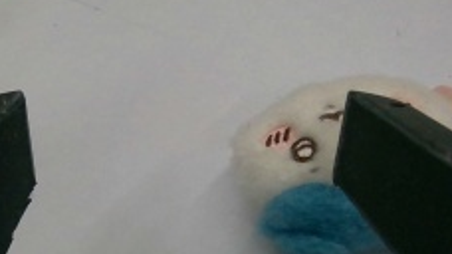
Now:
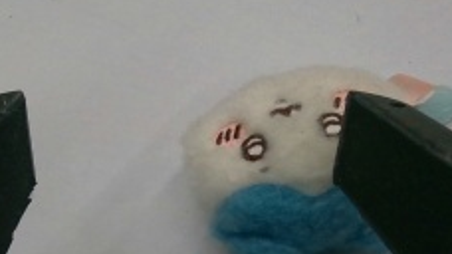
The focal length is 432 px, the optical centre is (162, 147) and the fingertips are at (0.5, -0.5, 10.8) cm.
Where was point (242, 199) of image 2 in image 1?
[292, 197]
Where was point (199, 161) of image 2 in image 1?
[248, 162]
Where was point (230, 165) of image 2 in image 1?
[280, 166]
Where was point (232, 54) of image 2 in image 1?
[275, 64]
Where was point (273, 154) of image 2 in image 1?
[323, 156]
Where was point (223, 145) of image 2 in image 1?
[272, 147]
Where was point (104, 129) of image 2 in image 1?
[148, 132]
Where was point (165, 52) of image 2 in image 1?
[208, 61]
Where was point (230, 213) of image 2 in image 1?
[280, 210]
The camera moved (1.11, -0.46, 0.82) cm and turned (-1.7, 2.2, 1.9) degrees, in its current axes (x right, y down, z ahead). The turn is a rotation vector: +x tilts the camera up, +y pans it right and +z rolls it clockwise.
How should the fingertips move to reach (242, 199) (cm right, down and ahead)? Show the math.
Same point in image 1: (292, 197)
Lens distortion: small
Corrected for the turn = (292, 197) rotated by (1.7, -2.2, -1.9) degrees = (275, 180)
Disparity in x = 275 - 242 = 33 px
Pixels from centre = 275 - 162 = 113 px
Depth = (focal length * move right - pixels from centre * move ahead) / disparity = (432 * 1.11 - 113 * 0.82) / 33 = (479.52 - 92.66) / 33 = 386.86 / 33 = 11.7 cm
Right of the camera = (x - centre x) * depth / focal length = (242 - 162) * 11.7 / 432 = 2.2 cm
Down from the camera = (y - centre y) * depth / focal length = (199 - 147) * 11.7 / 432 = 1.4 cm
Offset = (right, down, depth) - fingertips = (2.2, 1.4, 11.7) - (0.5, -0.5, 10.8) = (1.7, 1.9, 0.9) cm
Would closing now pinch that exact spot? no
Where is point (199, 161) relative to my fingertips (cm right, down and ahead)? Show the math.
Same point in image 1: (248, 162)
Lens distortion: small
Corrected for the turn = (248, 162) rotated by (1.7, -2.2, -1.9) degrees = (231, 147)
Disparity in x = 231 - 199 = 32 px
Pixels from centre = 231 - 162 = 69 px
Depth = (focal length * move right - pixels from centre * move ahead) / disparity = (432 * 1.11 - 69 * 0.82) / 32 = (479.52 - 56.58) / 32 = 422.94 / 32 = 13.2 cm
Right of the camera = (x - centre x) * depth / focal length = (199 - 162) * 13.2 / 432 = 1.1 cm
Down from the camera = (y - centre y) * depth / focal length = (161 - 147) * 13.2 / 432 = 0.4 cm
Offset = (right, down, depth) - fingertips = (1.1, 0.4, 13.2) - (0.5, -0.5, 10.8) = (0.6, 0.9, 2.4) cm
Would closing now pinch that exact spot? no
